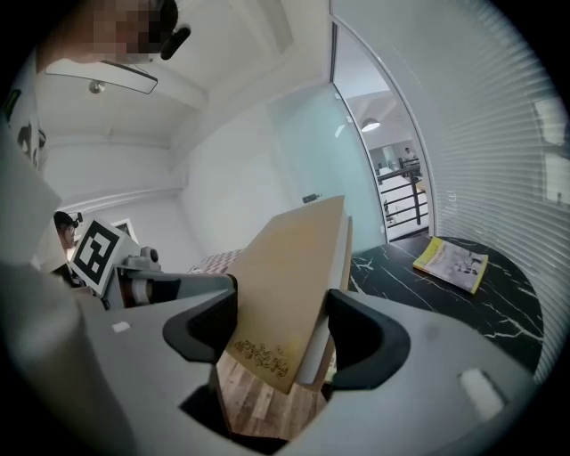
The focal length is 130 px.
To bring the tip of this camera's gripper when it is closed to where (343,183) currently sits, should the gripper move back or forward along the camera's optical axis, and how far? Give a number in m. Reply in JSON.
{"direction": "forward", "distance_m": 1.348}

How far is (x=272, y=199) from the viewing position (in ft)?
5.574

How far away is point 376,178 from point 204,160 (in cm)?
242.1

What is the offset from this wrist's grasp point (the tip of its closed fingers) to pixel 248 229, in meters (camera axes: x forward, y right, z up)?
(1.790, -0.529, -0.009)

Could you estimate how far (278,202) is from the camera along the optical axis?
168.9 cm

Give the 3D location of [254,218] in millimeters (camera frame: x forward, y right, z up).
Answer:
(1827, -427, 89)

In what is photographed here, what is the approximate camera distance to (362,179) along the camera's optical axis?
140.0 centimetres

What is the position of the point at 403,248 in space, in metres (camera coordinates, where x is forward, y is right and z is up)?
(0.506, 0.558, -0.113)

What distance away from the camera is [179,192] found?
6.818 ft

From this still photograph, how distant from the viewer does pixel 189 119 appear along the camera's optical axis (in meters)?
1.703

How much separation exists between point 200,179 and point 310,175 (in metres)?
1.704

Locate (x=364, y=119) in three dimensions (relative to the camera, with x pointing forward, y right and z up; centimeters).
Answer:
(247.6, 193.0, 255.7)

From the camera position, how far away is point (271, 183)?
1.644 metres

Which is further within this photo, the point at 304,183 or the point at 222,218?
the point at 222,218

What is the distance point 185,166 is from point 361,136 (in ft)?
8.841

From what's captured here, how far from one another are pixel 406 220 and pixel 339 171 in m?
1.300

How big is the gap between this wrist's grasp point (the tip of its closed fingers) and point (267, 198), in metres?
1.665

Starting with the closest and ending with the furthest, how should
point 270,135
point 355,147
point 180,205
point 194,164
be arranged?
point 355,147 → point 270,135 → point 194,164 → point 180,205

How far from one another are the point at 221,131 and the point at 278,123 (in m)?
0.879

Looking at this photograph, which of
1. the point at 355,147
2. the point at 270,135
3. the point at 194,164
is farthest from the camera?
the point at 194,164

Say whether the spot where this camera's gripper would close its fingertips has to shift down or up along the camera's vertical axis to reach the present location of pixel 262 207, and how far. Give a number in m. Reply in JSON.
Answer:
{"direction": "up", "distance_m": 0.280}

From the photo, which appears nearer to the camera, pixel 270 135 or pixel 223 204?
pixel 270 135

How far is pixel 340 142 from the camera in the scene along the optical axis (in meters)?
1.343

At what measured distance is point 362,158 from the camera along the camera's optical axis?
4.399ft

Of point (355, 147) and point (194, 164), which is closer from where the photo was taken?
point (355, 147)

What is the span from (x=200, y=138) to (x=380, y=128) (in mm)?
4538

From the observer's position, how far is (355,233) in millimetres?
1574
